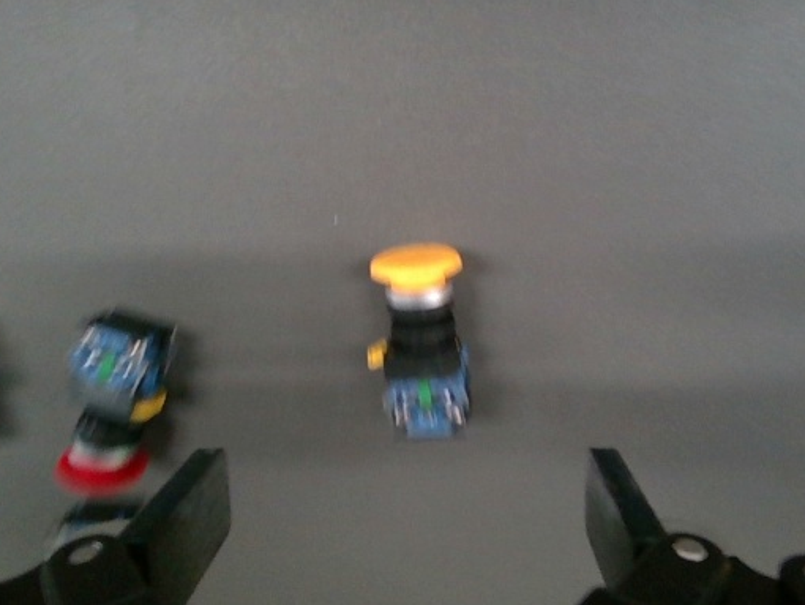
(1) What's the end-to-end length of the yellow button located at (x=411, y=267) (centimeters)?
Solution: It's about 4 cm long.
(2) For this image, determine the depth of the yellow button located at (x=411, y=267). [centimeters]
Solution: I'd estimate 26 cm.
